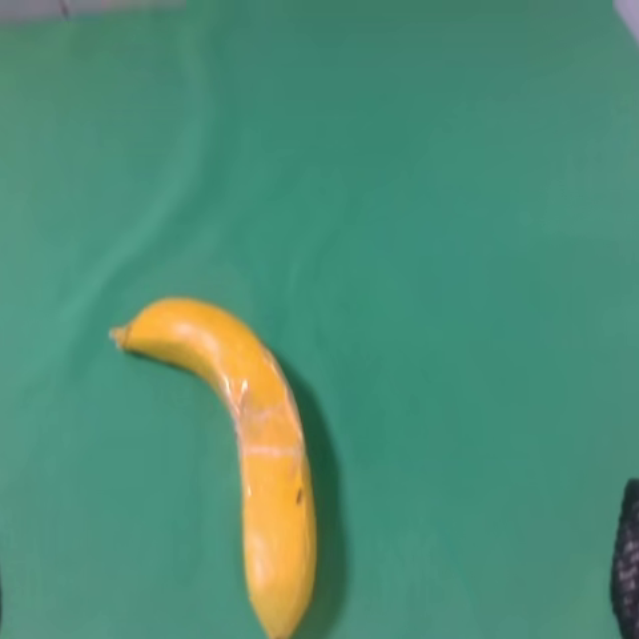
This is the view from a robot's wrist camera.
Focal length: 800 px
Report the distance the banana near 246,441 lies ahead of the fingertips along the gripper's heading. In inches, please.
=> 8.7in
distance left right from fingers to the banana near 246,441, in inches?
=> 0.5in to the left
